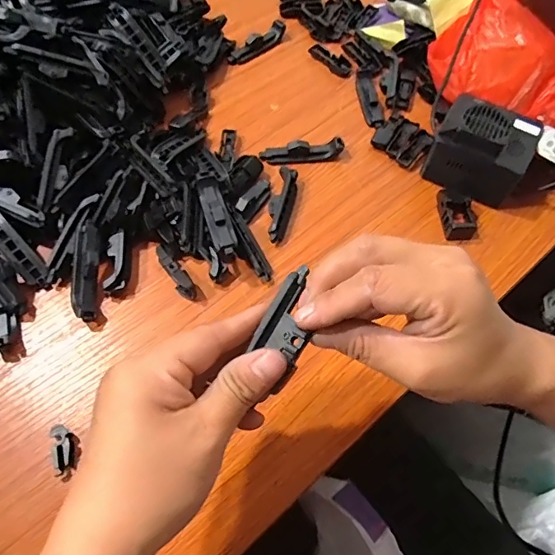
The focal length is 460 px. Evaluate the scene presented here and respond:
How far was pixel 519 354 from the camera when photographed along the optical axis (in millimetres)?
214

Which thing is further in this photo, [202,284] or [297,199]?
[297,199]

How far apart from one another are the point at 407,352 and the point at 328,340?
0.04 metres

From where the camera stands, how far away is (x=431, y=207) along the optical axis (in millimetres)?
409

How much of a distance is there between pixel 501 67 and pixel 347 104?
0.459 feet

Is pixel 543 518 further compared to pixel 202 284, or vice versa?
pixel 543 518

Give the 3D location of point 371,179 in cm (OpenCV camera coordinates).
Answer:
(8.7, -9.1, 42.4)

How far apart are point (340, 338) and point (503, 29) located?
35.4 centimetres

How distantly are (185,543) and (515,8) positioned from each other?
1.622ft

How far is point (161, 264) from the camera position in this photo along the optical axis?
36.2 centimetres

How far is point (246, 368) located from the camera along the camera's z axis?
20.2 cm

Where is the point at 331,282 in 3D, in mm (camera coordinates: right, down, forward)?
(25, 3, 215)

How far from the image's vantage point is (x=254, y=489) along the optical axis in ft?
0.95

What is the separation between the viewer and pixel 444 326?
19.4cm

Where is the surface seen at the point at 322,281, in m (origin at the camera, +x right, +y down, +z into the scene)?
(0.021, 0.002, 0.216)

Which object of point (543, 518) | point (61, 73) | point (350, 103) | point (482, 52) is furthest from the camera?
point (543, 518)

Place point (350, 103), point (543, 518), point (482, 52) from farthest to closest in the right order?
point (543, 518), point (350, 103), point (482, 52)

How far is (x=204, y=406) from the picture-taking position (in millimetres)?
190

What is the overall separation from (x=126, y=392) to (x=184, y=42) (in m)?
0.39

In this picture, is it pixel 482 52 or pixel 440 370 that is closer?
pixel 440 370

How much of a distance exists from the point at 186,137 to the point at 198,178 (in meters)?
0.07

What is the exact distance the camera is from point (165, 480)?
0.17 meters

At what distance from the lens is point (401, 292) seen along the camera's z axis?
19.2 centimetres
